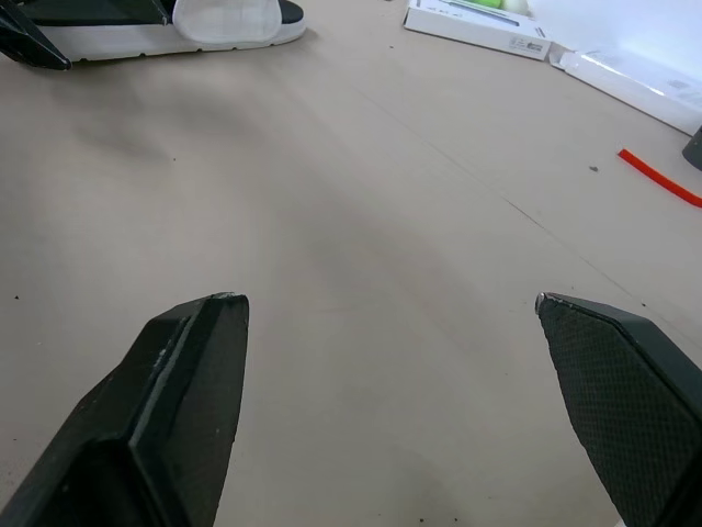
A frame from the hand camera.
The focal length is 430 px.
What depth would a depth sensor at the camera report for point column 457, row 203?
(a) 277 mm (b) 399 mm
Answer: a
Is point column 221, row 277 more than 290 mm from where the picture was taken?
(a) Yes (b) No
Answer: b
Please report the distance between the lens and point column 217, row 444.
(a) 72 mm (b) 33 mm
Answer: a
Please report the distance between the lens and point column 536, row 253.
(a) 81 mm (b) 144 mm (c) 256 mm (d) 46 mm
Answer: c
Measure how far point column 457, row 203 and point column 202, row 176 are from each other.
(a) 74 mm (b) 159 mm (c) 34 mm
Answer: b
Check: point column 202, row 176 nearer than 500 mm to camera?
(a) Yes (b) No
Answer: a
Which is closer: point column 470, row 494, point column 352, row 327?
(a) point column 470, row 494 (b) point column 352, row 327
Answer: a
